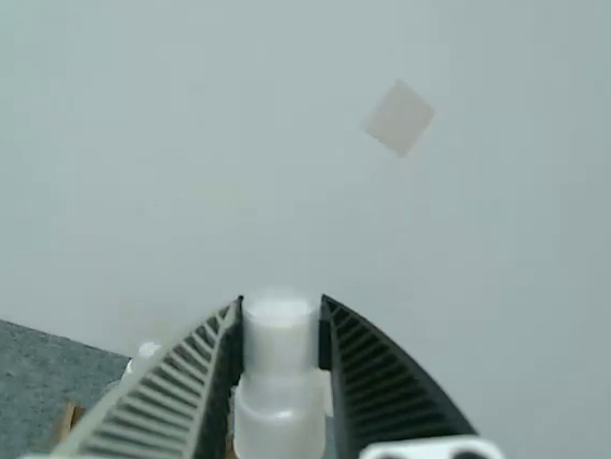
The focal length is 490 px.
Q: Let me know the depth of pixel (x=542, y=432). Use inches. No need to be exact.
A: approx. 29 inches
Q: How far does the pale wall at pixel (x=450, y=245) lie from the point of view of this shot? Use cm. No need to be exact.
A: approx. 58 centimeters
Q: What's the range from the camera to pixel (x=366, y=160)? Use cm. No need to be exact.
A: approx. 52 centimeters
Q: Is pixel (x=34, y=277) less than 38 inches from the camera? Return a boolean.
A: true
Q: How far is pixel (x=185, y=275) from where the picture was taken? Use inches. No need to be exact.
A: approx. 21 inches
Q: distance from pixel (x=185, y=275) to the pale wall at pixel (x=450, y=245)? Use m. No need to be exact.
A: approx. 0.31 meters
